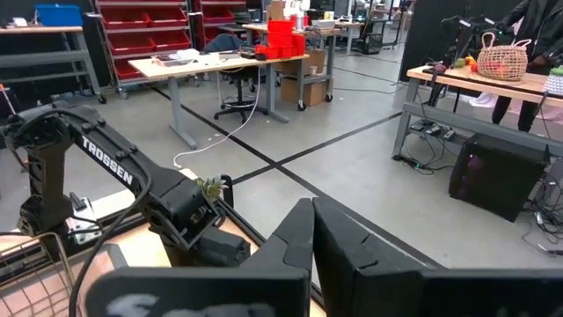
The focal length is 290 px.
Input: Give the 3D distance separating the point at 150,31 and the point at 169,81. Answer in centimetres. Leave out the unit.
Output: 171.5
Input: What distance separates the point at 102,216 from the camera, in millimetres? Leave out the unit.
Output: 742
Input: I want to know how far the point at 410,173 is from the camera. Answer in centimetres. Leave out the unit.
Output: 251.9
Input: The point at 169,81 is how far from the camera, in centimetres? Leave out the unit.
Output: 270.5
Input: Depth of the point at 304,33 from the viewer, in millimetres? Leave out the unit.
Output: 3191
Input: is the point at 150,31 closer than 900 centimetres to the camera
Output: Yes.
